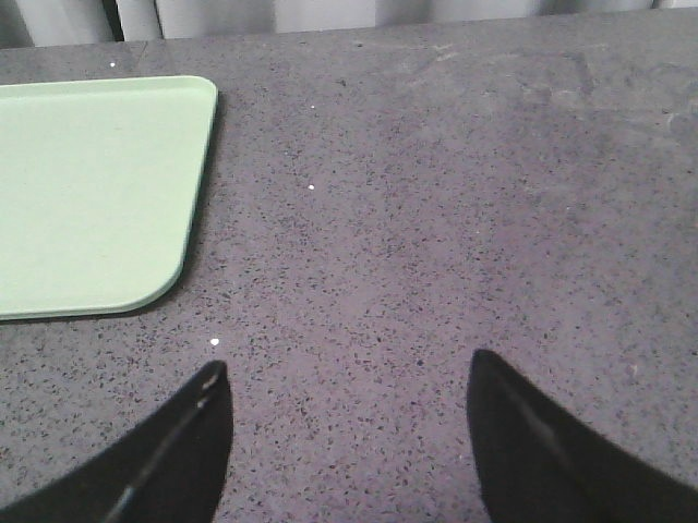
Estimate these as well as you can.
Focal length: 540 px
Operator: Has the spot at (254, 289) got more than 60 centimeters of space between it and the camera?
Robot: no
Operator: How far is the spot at (473, 87) from the spot at (155, 392), in cm?
Robot: 36.7
Operator: the depth at the spot at (411, 369), in cm?
Robot: 29.1
Operator: What's the camera's distance to the spot at (577, 174), in cm?
Robot: 39.6
Operator: Find the distance between the spot at (473, 87) and the camera. Report lengths in cm.
Robot: 48.5
Operator: The spot at (353, 94) — depth, in cm?
Robot: 48.5
